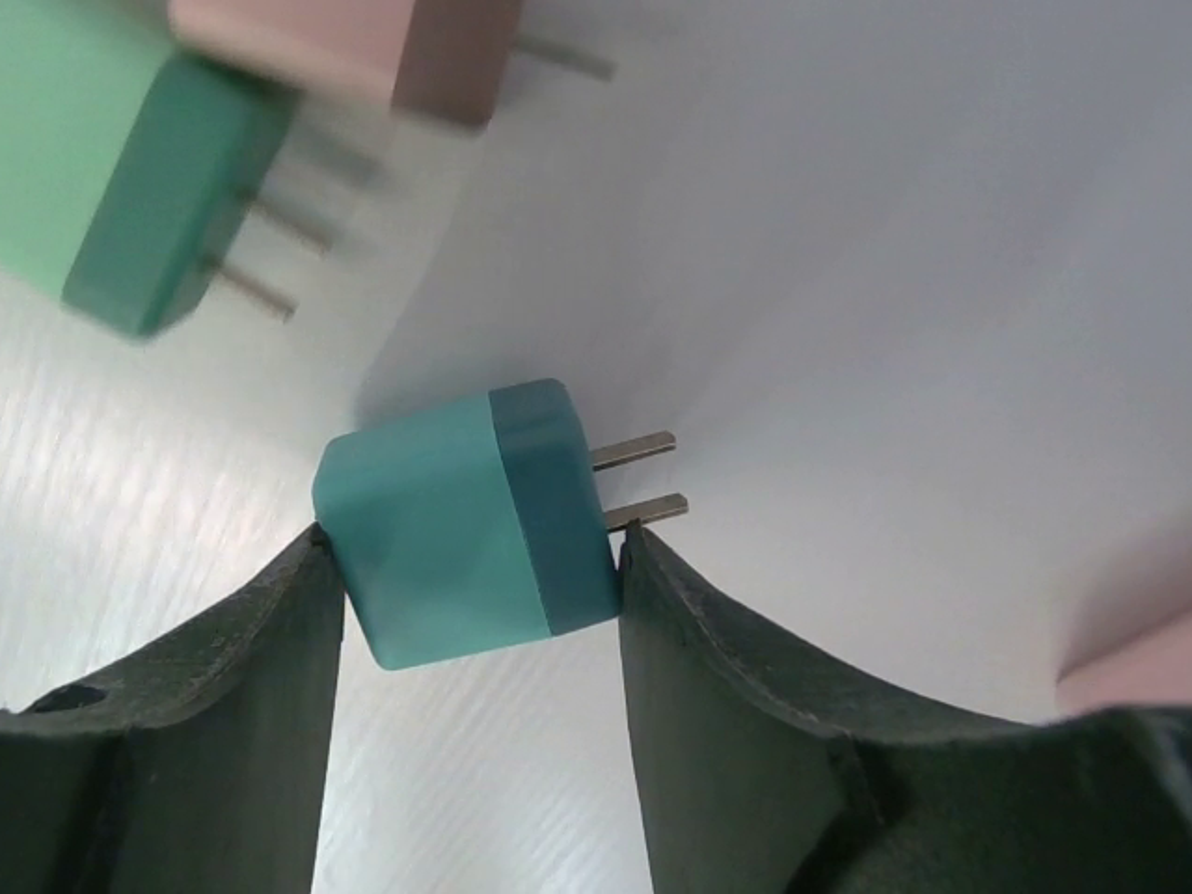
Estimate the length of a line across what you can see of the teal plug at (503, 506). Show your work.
Actual span ≈ 4.4 cm
Endpoints: (472, 397), (541, 640)
Apparent span = √((541 - 472)² + (640 - 397)²) = 253 px
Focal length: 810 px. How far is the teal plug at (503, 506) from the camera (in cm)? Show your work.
Depth = focal length · actual span / apparent span = 810 · 4.4 / 253 = 14.1 cm
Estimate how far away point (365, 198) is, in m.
0.139
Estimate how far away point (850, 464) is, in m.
0.163
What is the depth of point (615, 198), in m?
0.141
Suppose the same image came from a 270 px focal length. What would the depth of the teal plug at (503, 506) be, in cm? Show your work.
Depth = focal length · actual span / apparent span = 270 · 4.4 / 253 = 4.7 cm
